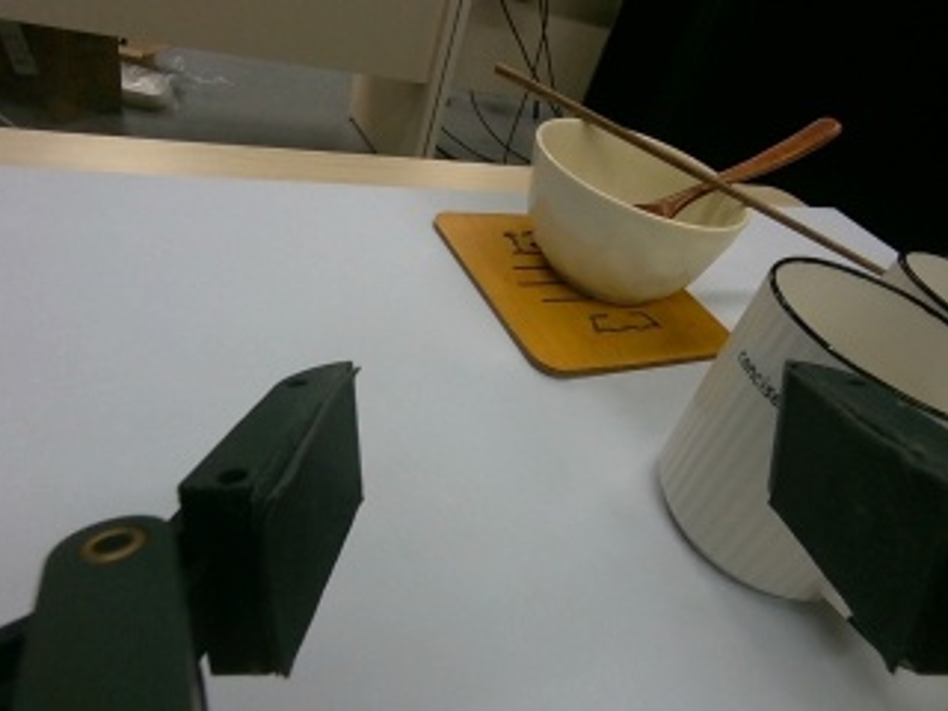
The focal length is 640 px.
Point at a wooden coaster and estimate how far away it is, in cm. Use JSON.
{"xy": [582, 336], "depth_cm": 31.8}
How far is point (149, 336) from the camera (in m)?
0.24
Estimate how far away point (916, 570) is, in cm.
6.9
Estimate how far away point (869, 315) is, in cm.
24.0
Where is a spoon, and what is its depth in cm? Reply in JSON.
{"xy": [822, 128], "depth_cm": 37.0}
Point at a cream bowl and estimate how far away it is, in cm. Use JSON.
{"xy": [632, 256], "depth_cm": 31.0}
